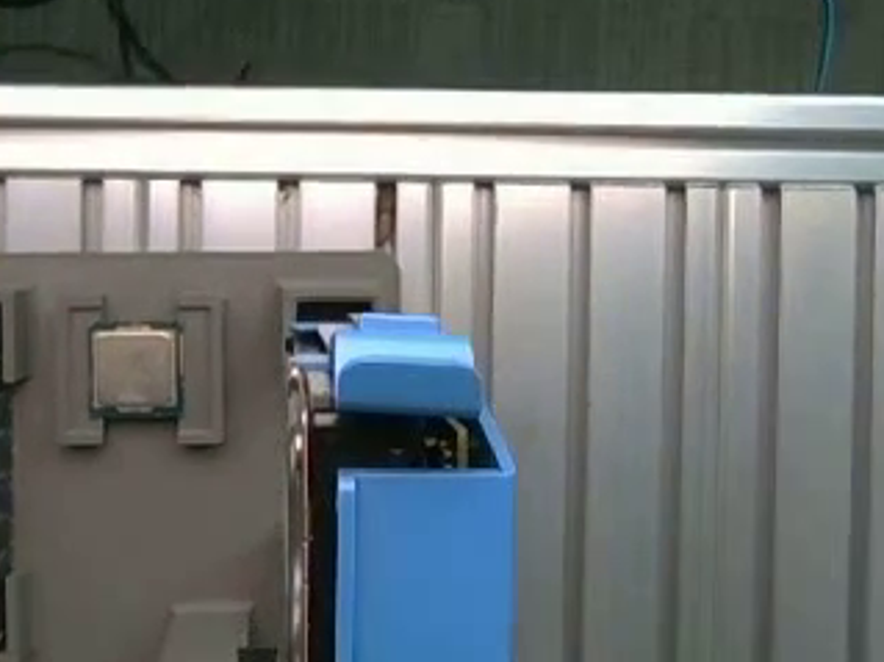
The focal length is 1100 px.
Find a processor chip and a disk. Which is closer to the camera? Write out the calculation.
Processor chip: pixel (131, 372), depth ≈ 42.7 cm
Disk: pixel (422, 549), depth ≈ 11.4 cm
Comparison: 11.4 < 42.7
Answer: disk
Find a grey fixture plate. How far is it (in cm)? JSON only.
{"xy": [128, 549], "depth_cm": 44.0}
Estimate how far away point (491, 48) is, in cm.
129.6
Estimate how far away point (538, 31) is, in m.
1.297
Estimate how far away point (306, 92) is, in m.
0.448
